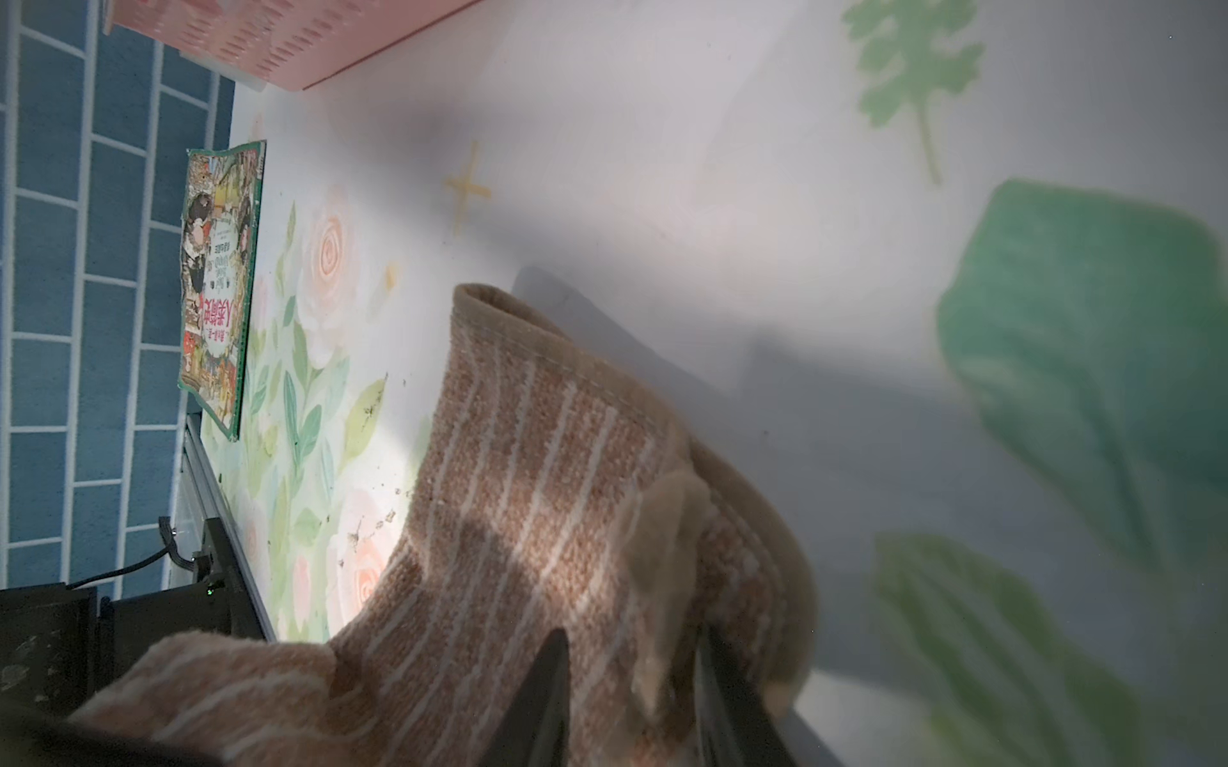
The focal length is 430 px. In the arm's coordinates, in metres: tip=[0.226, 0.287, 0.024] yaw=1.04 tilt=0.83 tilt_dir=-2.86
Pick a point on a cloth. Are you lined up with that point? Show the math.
Cloth: at (582, 523)
Going straight down, the gripper lands at: (622, 637)
Gap right in the picture ≈ -0.013 m
Gap up in the picture ≈ 0.022 m
Picture right, in the arm's axes = (cos(yaw), sin(yaw)) = (cos(1.04), sin(1.04)) = (0.506, 0.862)
Picture up, in the arm's axes = (-sin(yaw), cos(yaw)) = (-0.862, 0.506)
Move = gap right · picture right + gap up · picture up = -0.013 · (0.506, 0.862) + 0.022 · (-0.862, 0.506) = (-0.026, 0.000) m
Goal = tip + move = (0.226, 0.287) + (-0.026, 0.000) = (0.200, 0.287) m
Length of the move = √((-0.026)² + 0.000²) = 0.026 m
Lined up (within 0.02 m)? 0.026 ≥ 0.02, so no
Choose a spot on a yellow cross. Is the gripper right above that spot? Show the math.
Yellow cross: at (458, 185)
Going straight down, the gripper lands at: (622, 637)
Gap right in the picture ≈ -0.085 m
Gap up in the picture ≈ 0.130 m
Picture right, in the arm's axes = (cos(yaw), sin(yaw)) = (cos(1.04), sin(1.04)) = (0.506, 0.862)
Picture up, in the arm's axes = (-sin(yaw), cos(yaw)) = (-0.862, 0.506)
Move = gap right · picture right + gap up · picture up = -0.085 · (0.506, 0.862) + 0.130 · (-0.862, 0.506) = (-0.155, -0.007) m
Goal = tip + move = (0.226, 0.287) + (-0.155, -0.007) = (0.071, 0.280) m
Length of the move = √((-0.155)² + (-0.007)²) = 0.155 m
Lined up (within 0.02 m)? 0.155 ≥ 0.02, so no
